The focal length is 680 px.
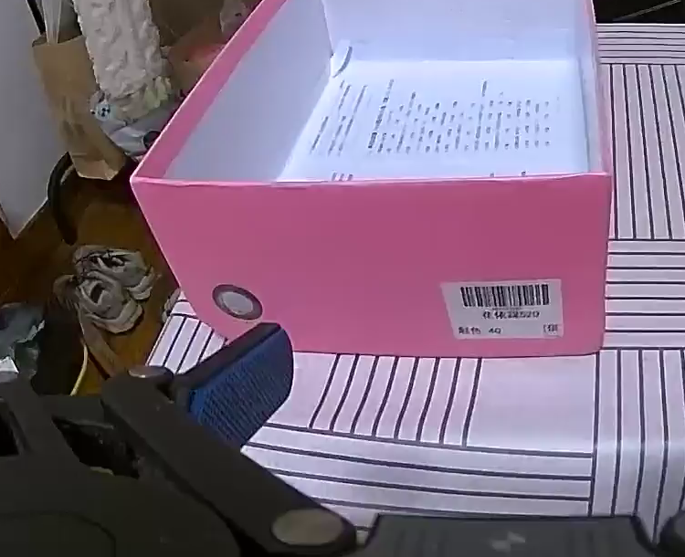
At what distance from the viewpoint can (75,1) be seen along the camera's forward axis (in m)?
0.907

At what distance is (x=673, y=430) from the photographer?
26.5 centimetres

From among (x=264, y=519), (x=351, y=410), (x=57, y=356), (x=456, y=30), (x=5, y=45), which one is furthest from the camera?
(x=5, y=45)

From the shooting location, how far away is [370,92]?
0.503 m

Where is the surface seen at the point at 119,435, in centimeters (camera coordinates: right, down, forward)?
(-3.3, 2.3, 9.3)

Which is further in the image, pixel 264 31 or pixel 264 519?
pixel 264 31

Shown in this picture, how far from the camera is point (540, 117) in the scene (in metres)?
0.433

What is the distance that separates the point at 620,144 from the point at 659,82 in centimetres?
8.6

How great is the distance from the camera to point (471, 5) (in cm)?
46.8

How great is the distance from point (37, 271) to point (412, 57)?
128.4 cm

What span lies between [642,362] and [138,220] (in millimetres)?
1473

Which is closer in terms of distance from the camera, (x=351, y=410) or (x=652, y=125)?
(x=351, y=410)

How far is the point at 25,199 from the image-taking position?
1467mm

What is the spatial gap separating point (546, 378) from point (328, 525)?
0.831ft

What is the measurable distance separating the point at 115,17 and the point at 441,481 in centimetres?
87.1

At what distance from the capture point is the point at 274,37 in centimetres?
42.6

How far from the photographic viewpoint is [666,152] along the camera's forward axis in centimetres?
38.8

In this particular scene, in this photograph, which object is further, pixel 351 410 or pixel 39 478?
pixel 351 410

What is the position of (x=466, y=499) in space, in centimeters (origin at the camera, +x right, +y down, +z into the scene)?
(5.0, 9.8, 28.4)

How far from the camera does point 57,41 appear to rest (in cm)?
130.1

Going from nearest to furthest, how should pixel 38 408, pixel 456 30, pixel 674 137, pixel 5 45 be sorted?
pixel 38 408
pixel 674 137
pixel 456 30
pixel 5 45

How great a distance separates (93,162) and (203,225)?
1.308m

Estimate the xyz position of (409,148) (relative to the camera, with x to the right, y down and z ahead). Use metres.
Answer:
(0.044, -0.086, 0.444)
